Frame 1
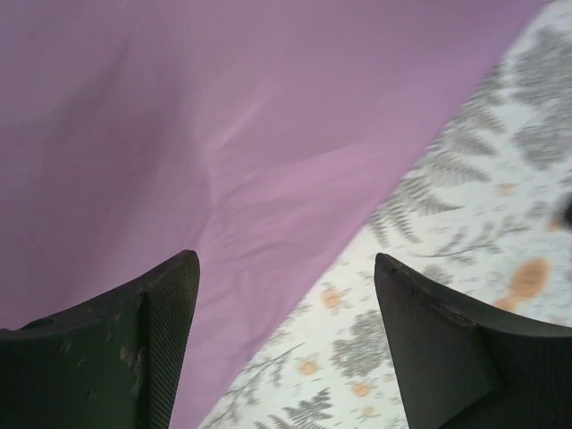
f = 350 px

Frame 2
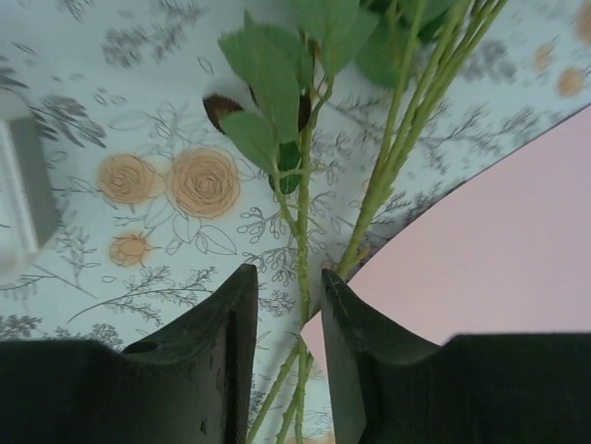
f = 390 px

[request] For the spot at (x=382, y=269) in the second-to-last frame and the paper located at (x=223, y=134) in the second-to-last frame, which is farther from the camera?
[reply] The paper located at (x=223, y=134) in the second-to-last frame
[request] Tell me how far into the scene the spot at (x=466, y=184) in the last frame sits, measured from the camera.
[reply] 25.2 cm
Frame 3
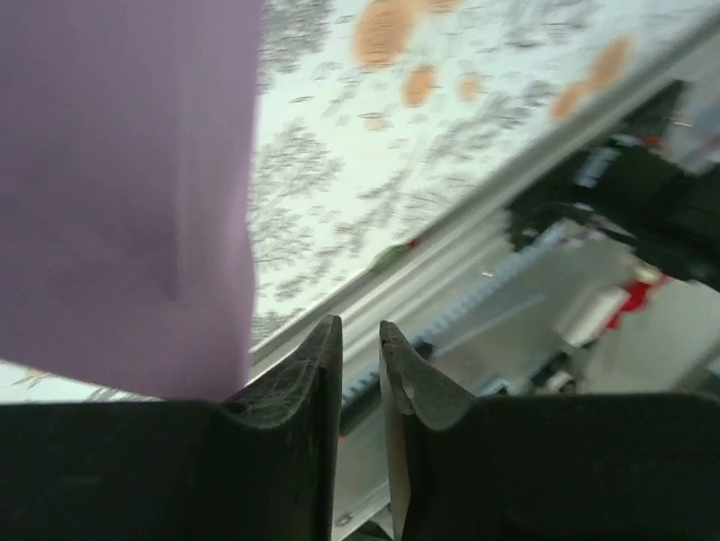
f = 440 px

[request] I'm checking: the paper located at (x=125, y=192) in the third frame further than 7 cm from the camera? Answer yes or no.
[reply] Yes
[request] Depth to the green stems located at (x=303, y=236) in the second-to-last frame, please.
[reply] 22.1 cm
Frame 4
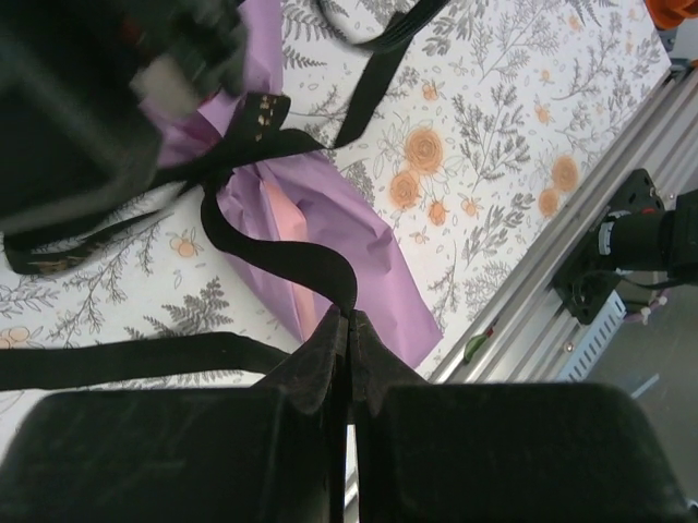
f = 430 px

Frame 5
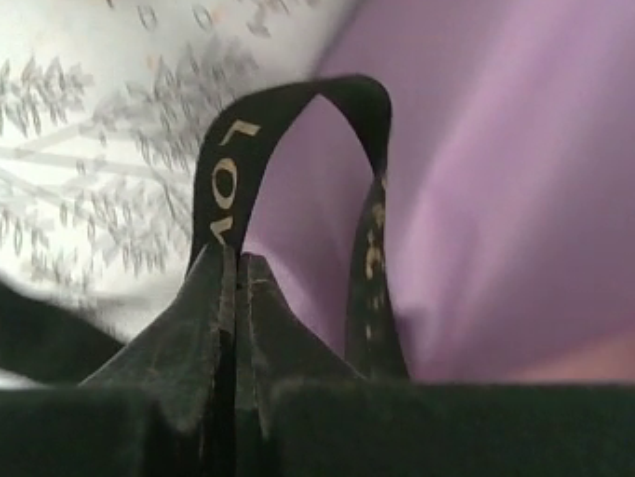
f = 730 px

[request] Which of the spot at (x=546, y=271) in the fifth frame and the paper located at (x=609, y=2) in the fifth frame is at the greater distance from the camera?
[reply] The spot at (x=546, y=271) in the fifth frame
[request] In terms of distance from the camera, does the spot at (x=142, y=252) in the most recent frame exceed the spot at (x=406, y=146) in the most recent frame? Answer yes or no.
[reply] Yes
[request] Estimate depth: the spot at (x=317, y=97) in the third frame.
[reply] 20.0 cm
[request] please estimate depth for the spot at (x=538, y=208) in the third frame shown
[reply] 36.5 cm
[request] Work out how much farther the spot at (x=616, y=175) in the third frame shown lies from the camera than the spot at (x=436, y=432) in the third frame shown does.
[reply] 30.9 cm
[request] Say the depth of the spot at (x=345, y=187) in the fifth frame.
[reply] 18.4 cm
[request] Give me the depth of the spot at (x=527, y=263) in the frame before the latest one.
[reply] 42.5 cm
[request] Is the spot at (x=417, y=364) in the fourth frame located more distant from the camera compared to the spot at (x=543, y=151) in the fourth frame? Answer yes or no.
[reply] No
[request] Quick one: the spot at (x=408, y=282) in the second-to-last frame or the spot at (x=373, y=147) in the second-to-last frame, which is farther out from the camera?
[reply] The spot at (x=373, y=147) in the second-to-last frame
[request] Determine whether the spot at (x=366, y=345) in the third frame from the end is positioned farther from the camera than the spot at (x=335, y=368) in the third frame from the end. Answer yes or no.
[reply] Yes
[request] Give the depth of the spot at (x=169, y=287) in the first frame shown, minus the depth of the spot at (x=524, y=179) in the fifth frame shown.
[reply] -7.2 cm
